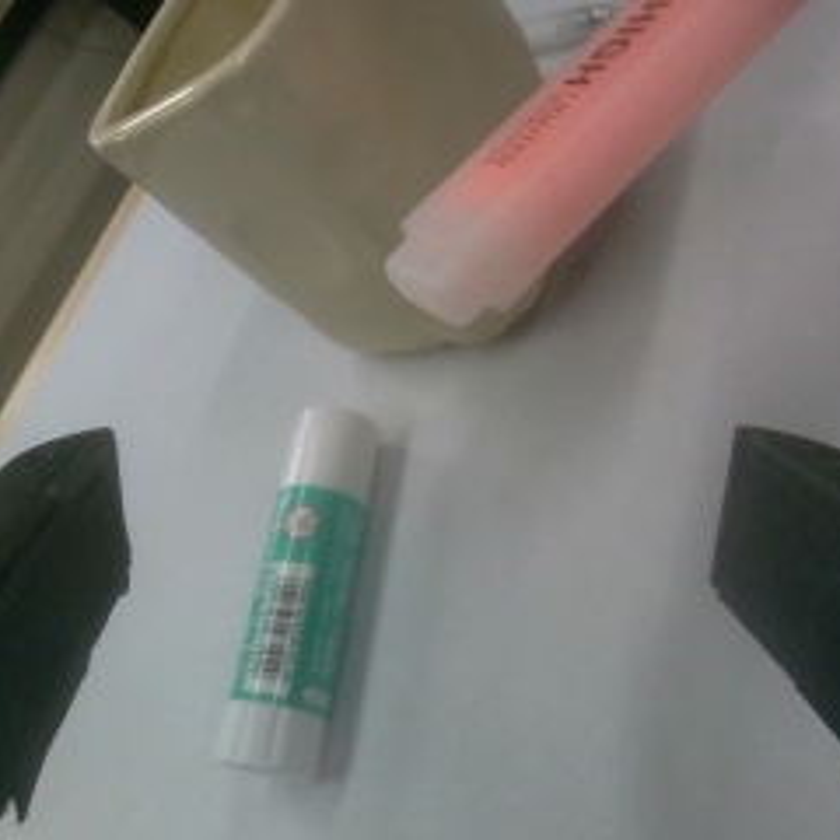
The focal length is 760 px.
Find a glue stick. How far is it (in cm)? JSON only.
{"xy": [278, 712], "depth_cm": 17.7}
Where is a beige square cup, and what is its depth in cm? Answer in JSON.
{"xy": [299, 113], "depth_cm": 15.4}
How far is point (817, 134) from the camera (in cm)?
18.3
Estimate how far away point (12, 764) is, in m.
0.070
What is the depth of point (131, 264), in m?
0.448
